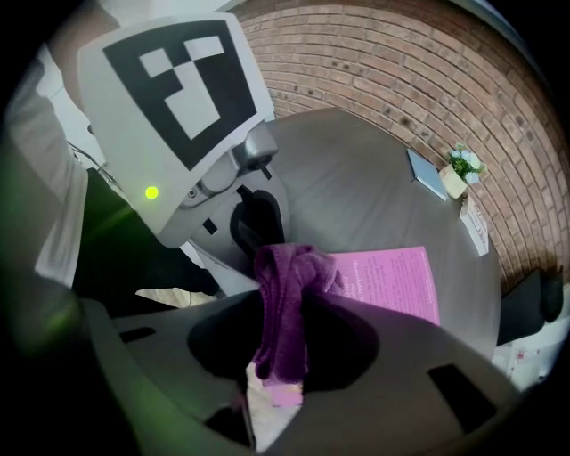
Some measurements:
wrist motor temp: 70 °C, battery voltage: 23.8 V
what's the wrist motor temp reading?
70 °C
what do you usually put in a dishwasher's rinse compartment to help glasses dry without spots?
Rinse aid
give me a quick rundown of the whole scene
A gripper is holding a bunched purple cloth over a dark grey table, with a flat pink item with printed text lying just beyond it. A black-and-white marker panel is mounted on a device at the upper left, and a small potted plant with white flowers sits near a brick wall. Someone in a light top and dark bottoms seems to be standing on the left.
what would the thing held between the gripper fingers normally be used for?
Wiping or drying things
Does the surface at [277, 188] appear closer to the camera than the bunched purple cloth at [282, 302] in this picture? Answer yes or no.
No
Looking at this photo, what's the depth of the surface at [231, 184]?
The surface at [231, 184] sits about 7.5cm away.
Estimate the distance from the camera to the surface at [210, 200].
The depth is 7.9cm.
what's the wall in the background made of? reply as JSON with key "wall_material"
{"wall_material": "brick"}
